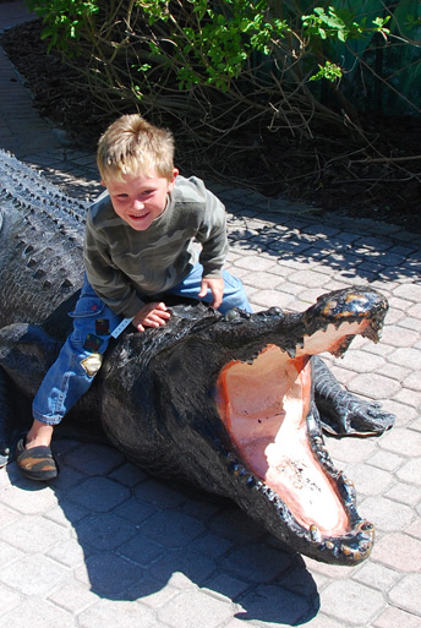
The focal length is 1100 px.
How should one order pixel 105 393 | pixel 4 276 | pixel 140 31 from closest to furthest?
pixel 105 393
pixel 4 276
pixel 140 31

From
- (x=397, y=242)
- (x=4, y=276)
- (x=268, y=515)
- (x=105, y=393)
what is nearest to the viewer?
(x=268, y=515)

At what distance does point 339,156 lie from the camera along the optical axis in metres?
7.21

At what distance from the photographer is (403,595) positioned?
358 centimetres

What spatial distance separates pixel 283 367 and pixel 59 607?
1.01 meters

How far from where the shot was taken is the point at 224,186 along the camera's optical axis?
7280 mm

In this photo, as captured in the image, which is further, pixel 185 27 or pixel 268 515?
pixel 185 27

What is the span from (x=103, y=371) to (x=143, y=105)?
4085 mm

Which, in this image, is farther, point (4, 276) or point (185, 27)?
point (185, 27)

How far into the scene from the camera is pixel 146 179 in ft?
11.7

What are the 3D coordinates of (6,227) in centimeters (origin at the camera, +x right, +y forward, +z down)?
(-96, 516, -41)

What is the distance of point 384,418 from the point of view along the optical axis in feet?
14.6

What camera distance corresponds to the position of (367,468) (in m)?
4.22

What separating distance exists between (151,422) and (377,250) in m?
2.77

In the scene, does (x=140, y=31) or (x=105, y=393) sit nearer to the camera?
(x=105, y=393)

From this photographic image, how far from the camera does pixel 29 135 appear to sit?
8.19m

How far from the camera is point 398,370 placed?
16.2 feet

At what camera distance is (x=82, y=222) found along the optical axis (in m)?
5.01

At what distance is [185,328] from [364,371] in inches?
55.2

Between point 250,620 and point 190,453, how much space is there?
1.84 feet

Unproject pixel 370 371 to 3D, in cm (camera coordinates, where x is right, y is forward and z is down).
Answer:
(70, 491, 25)

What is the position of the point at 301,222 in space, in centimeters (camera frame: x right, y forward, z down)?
(55, 669, -56)

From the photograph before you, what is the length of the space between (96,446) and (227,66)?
3.14 meters
